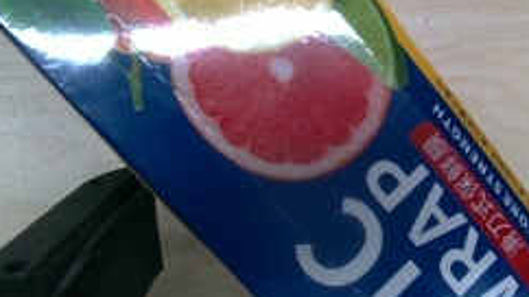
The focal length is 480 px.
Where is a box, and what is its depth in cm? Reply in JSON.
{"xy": [294, 110], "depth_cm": 7.7}
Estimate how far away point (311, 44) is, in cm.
7.9
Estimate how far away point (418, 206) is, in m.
0.081
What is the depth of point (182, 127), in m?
0.074
